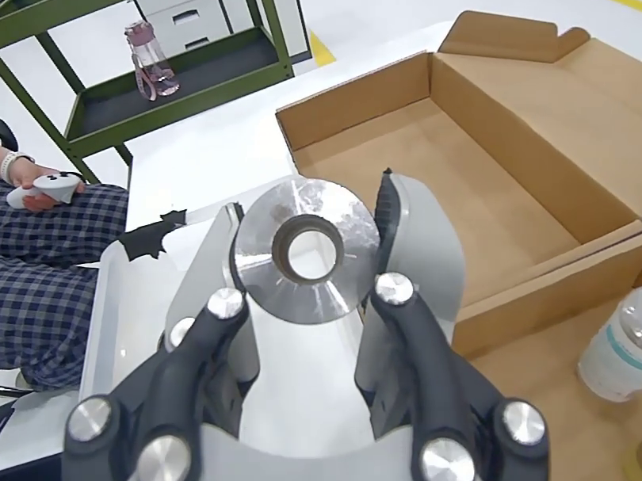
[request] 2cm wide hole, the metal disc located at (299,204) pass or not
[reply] No
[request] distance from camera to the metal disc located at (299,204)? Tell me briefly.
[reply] Around 11.3cm.
